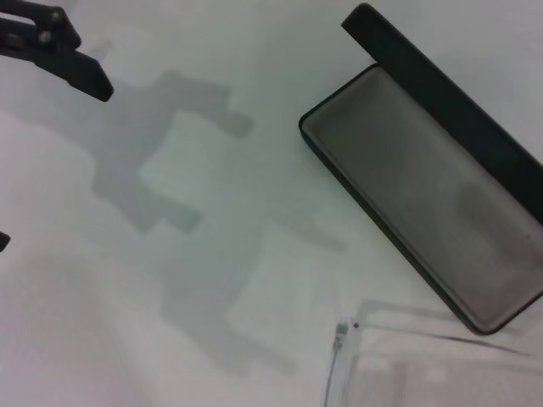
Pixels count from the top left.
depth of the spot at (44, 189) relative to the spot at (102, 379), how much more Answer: 5.2 cm
